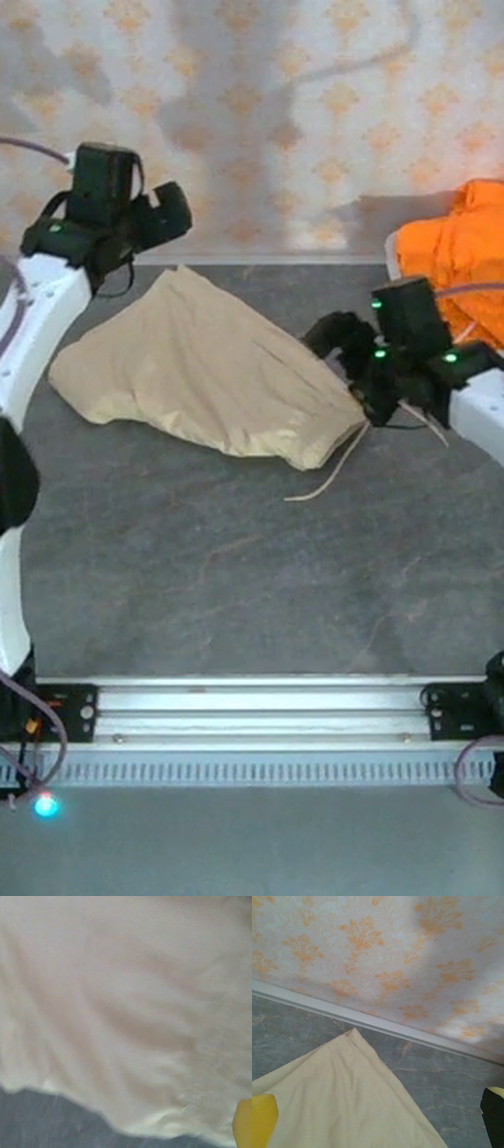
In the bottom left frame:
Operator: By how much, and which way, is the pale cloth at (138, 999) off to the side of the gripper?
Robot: About 3.4 cm right, I think.
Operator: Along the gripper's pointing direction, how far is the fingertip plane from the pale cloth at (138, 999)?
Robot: 14.7 cm along the approach axis.
